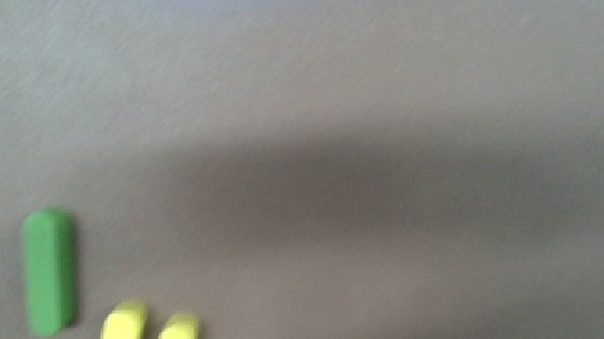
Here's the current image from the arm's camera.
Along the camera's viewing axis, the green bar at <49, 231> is 13.3cm out.
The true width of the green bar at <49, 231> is 1.2cm.
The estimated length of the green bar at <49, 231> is 3.3cm.
